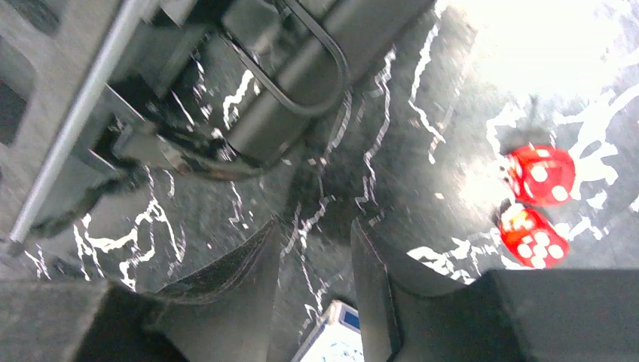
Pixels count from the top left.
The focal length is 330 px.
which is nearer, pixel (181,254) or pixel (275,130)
pixel (275,130)
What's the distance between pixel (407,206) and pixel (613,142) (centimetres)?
8.0 cm
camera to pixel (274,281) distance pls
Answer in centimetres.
12.3 cm
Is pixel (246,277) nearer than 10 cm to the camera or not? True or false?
true
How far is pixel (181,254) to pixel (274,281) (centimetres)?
10.0 cm
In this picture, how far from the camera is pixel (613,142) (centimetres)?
12.2 cm
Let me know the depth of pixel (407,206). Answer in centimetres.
15.1 cm
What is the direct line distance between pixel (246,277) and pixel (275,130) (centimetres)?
6.5 cm
